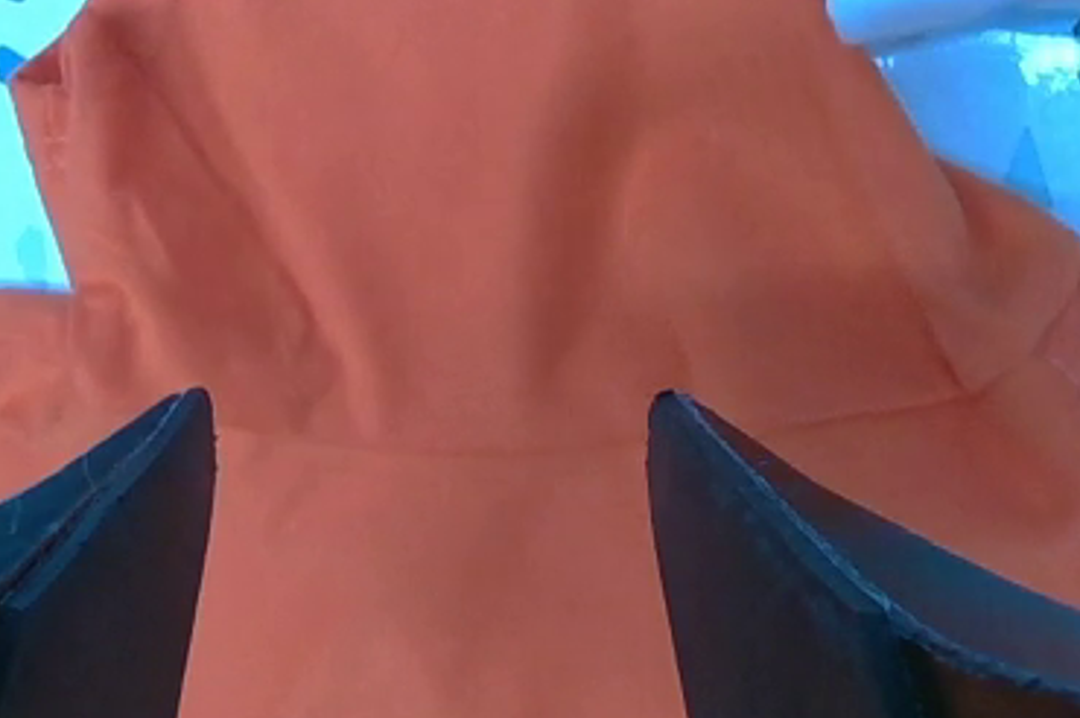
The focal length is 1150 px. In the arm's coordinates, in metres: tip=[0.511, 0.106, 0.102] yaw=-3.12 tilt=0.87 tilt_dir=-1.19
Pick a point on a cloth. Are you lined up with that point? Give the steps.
Cloth: pixel (450, 126)
Where the gripper would land if lowered vertically: (600, 343)
Offset right in the image ≈ -0.031 m
Offset up in the image ≈ 0.043 m
Image right, in the arm's axes = (cos(yaw), sin(yaw)) = (cos(-3.12), sin(-3.12)) = (-1.000, -0.022)
Image up, in the arm's axes = (-sin(yaw), cos(yaw)) = (0.022, -1.000)
Move = offset right · image right + offset up · image up = -0.031 · (-1.000, -0.022) + 0.043 · (0.022, -1.000) = (0.032, -0.042) m
New position = tip + move = (0.511, 0.106) + (0.032, -0.042) = (0.543, 0.064) m
Length of the move = √(0.032² + (-0.042)²) = 0.053 m
Lined up (within 0.02 m)? 0.053 ≥ 0.02, so no
